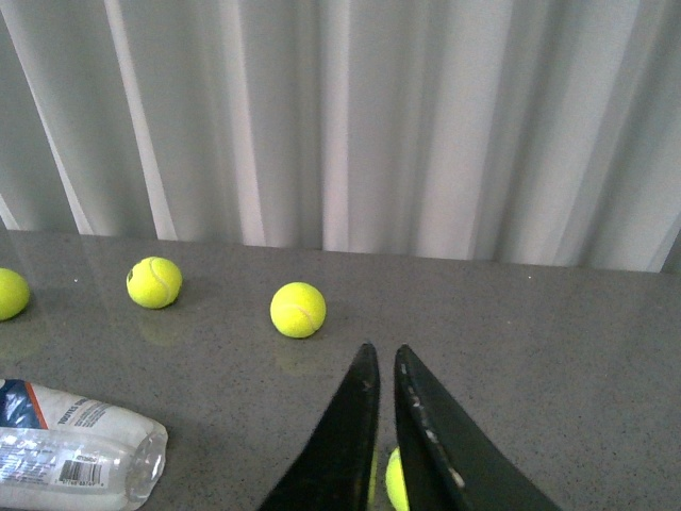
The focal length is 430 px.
Roughly how far is point (407,376) from point (498,375) in the actual scene in inches? Just the number.
=> 17.3
Would you say point (471,375) is behind point (372,210), depth-wise, from the camera's view? (Y/N)
=> N
Work out whether point (277,20) or point (498,375) is the more distant one.
=> point (277,20)
Hey, which is nearer the camera, point (407,376) or point (131,110)?
=> point (407,376)
